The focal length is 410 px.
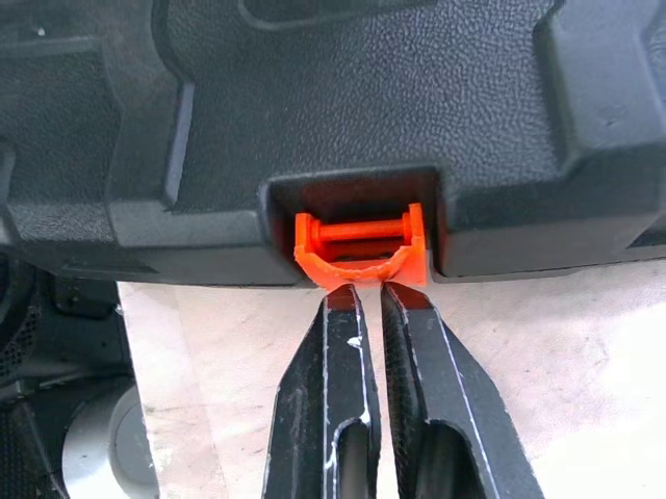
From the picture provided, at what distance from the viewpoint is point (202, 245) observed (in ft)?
0.319

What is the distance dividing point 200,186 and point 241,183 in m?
0.010

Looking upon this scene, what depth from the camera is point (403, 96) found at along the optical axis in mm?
88

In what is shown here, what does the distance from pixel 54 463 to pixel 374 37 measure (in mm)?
307

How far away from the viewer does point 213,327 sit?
0.490ft

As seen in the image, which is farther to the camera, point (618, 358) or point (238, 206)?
point (618, 358)

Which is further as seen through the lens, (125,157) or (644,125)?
(125,157)

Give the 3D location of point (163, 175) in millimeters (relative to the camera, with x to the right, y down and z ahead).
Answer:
(-38, -17, 97)

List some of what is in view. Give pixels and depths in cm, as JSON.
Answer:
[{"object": "small orange latch", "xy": [358, 248], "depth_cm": 9.7}]

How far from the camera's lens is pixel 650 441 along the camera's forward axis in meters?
0.107

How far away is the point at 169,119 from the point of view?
0.333 ft

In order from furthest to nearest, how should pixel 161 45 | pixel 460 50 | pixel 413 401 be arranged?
pixel 161 45
pixel 460 50
pixel 413 401

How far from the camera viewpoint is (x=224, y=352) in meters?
0.146

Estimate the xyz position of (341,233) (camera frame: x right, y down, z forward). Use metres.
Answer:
(0.003, -0.003, 0.094)

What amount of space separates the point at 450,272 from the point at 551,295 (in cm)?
3.7

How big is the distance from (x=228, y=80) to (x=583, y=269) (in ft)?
0.369

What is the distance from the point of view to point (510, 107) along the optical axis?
8.2cm

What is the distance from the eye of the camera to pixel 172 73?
0.106 metres
